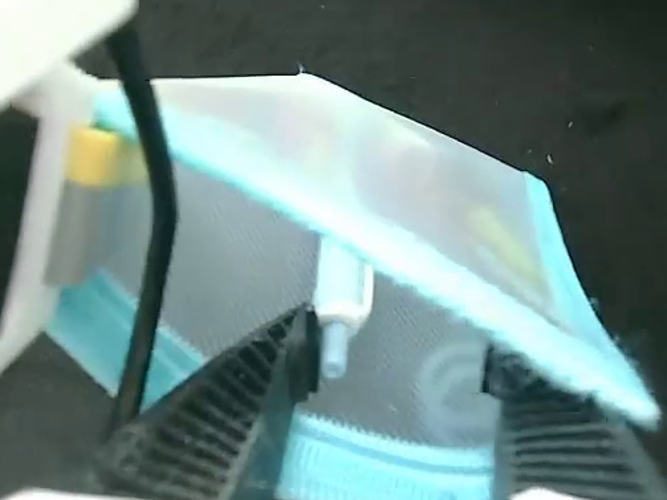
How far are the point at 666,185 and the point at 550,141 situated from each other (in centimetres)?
5.2

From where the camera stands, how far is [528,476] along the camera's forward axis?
0.273 feet

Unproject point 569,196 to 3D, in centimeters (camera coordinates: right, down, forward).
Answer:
(10.3, -2.3, 25.5)

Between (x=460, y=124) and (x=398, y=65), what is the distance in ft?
0.129

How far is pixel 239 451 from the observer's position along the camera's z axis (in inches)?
3.79

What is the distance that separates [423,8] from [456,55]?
0.027m

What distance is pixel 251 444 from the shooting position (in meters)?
0.098

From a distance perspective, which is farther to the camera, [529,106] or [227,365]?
[529,106]

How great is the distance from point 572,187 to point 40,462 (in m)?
0.260

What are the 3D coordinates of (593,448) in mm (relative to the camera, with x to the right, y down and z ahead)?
(38, 29, 86)

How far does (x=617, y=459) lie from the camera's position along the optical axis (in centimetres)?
8.4

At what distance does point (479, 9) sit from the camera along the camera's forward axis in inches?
10.55

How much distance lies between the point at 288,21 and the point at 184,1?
5.0 centimetres

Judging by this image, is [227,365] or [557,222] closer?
[227,365]

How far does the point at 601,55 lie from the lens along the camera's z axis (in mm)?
260

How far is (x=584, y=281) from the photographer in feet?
0.821

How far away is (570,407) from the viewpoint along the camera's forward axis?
0.095 metres

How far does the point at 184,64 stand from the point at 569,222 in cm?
18.8

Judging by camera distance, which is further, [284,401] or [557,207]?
[557,207]

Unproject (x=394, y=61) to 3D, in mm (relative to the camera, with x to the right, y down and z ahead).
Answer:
(28, -86, 270)

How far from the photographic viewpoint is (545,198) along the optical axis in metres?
0.252
